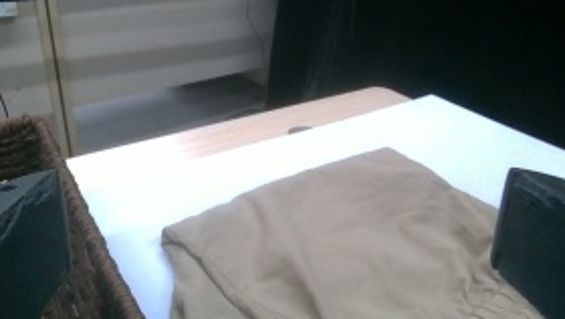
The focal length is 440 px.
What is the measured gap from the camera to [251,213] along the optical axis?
0.405 m

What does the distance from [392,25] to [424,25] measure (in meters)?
0.142

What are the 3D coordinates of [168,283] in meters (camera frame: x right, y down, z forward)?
(-0.089, 0.096, 0.332)

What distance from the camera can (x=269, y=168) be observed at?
49.0 cm

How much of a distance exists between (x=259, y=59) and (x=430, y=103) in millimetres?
1346

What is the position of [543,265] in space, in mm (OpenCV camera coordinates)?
(47, 19, 84)

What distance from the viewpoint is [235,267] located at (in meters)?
0.353

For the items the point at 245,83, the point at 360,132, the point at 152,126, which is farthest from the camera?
the point at 245,83

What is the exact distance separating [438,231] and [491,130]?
0.300 meters

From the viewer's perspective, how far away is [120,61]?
5.016 feet

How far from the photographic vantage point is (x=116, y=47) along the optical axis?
1493 millimetres

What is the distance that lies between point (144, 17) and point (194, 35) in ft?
0.744

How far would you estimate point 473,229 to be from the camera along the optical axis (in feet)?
1.310

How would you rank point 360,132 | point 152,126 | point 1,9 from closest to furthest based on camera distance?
point 360,132 < point 1,9 < point 152,126

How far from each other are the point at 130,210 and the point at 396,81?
3.793 feet

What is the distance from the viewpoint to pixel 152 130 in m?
1.802

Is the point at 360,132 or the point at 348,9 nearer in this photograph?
the point at 360,132

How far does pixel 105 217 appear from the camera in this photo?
0.388 metres

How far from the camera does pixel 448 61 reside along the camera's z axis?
1208 mm

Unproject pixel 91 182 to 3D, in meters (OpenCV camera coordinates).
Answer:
(-0.209, 0.025, 0.459)

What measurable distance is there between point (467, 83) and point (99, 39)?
114.6 cm

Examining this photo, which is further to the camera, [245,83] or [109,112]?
[245,83]

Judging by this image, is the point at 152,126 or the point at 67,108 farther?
the point at 152,126
